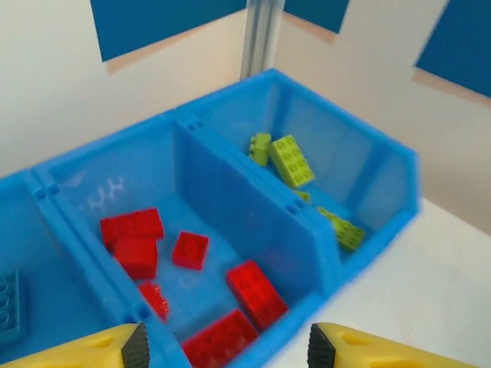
What's the lime green brick at [293, 167]'s width?
A: 3.7 cm B: 2.3 cm
A
how far away is the bright blue plastic tray at [365, 183] from the camera in this shot
A: 39.8 cm B: 19.0 cm
A
If you measured the lime green brick at [293, 167] with a tape, what would you get along its longest side?
A: 6.5 cm B: 3.5 cm
A
For this photo, is the red lego at [259, 298] or the lime green brick at [293, 167] closer to the camera?
A: the red lego B: the lime green brick
A
